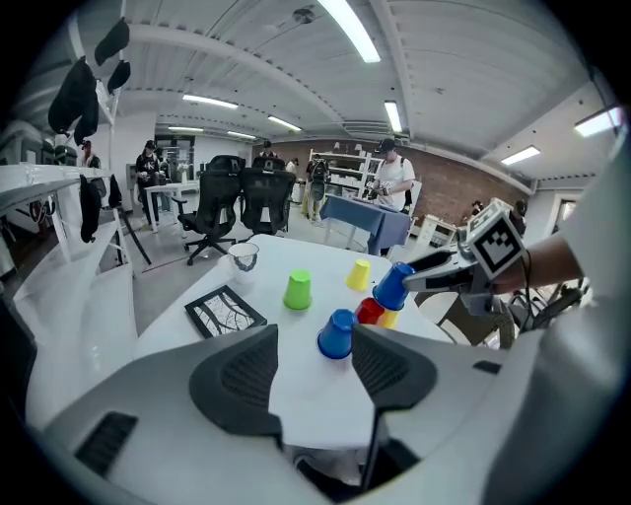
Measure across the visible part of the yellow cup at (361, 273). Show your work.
Actual span ≈ 9.1 cm
Edges: (353, 289), (367, 262)
Span in the image = √((367 − 353)² + (289 − 262)²) = 30 px
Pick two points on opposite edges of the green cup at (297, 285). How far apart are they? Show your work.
Actual span ≈ 9.1 cm
Edges: (297, 269), (297, 309)
Span in the image = 309 − 269 = 40 px
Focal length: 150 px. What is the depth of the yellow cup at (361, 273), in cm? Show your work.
Distance from the camera = focal length × actual span ÷ span in the image = 150 × 9.1 ÷ 30 = 45.5 cm
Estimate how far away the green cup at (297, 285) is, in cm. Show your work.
Distance from the camera = focal length × actual span ÷ span in the image = 150 × 9.1 ÷ 40 = 34.1 cm
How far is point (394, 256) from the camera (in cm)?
242.7
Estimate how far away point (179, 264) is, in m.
1.307
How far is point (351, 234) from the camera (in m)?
2.296
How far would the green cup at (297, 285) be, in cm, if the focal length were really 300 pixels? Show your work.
Distance from the camera = focal length × actual span ÷ span in the image = 300 × 9.1 ÷ 40 = 68.2 cm
